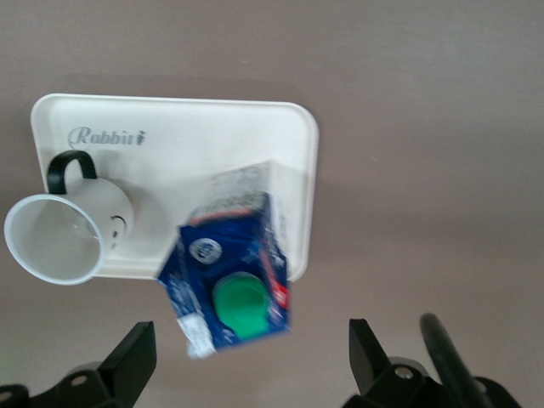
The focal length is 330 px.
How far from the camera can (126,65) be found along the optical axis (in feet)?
1.122

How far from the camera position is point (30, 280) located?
17.11 inches

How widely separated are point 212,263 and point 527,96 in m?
0.375

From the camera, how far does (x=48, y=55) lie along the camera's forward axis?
1.113 feet

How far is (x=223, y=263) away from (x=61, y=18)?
0.314 meters

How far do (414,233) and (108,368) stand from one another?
1.224 ft

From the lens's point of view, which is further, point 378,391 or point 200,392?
point 200,392

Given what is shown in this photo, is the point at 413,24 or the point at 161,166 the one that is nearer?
the point at 413,24

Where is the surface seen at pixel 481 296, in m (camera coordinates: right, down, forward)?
(0.278, 0.122, 0.436)

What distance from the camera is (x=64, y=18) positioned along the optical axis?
1.075ft

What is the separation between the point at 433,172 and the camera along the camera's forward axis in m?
0.379

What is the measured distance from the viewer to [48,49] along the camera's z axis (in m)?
0.338

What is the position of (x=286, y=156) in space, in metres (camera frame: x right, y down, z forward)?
(0.013, -0.054, 0.369)

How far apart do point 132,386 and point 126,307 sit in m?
0.363

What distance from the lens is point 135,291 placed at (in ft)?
1.438

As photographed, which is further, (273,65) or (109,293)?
(109,293)

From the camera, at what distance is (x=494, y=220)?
1.308 ft

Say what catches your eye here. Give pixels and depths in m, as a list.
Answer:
- milk (234,276): 0.202 m
- cup (64,234): 0.363 m
